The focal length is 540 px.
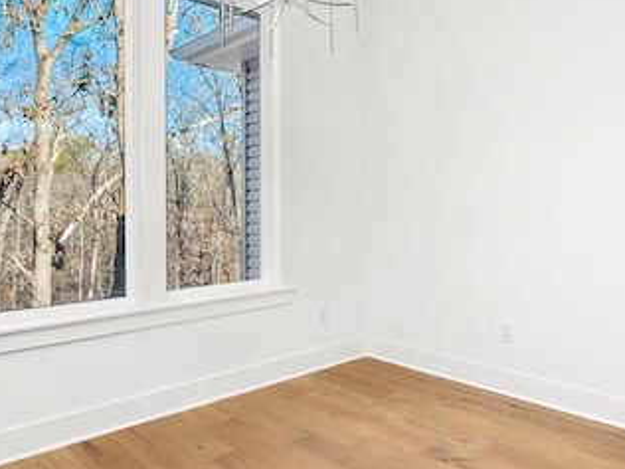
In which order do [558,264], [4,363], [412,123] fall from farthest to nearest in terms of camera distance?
[412,123] → [558,264] → [4,363]

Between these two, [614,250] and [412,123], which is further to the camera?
[412,123]

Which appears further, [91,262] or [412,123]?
[412,123]

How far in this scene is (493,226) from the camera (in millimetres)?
3342

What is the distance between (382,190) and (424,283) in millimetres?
734

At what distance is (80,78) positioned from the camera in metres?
2.76

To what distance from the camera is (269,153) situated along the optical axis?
349cm

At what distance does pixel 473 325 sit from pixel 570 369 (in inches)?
24.2

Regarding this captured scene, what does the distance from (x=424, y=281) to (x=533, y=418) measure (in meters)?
1.10

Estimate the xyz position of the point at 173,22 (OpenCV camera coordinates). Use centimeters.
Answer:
(-80, -122, 307)

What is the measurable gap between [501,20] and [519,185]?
988 millimetres

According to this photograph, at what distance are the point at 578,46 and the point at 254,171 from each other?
201cm

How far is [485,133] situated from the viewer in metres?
3.34

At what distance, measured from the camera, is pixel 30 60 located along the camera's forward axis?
262 centimetres

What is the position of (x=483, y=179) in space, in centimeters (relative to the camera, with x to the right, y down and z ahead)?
(106, -35, 337)

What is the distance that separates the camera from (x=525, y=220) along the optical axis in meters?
3.19

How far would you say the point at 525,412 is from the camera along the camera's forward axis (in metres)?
3.02

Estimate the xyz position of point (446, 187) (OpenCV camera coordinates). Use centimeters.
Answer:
(88, -32, 357)

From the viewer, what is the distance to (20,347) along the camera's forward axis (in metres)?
2.49

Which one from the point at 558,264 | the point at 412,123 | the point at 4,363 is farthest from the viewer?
the point at 412,123

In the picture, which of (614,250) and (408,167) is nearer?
(614,250)

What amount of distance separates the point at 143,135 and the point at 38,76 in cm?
56

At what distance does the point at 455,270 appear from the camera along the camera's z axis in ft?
11.6
